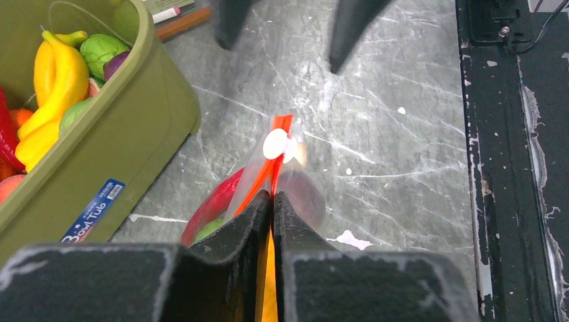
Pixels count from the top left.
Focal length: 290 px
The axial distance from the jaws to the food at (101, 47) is 11.8 inches.
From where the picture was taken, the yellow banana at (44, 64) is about 15.7 inches away.
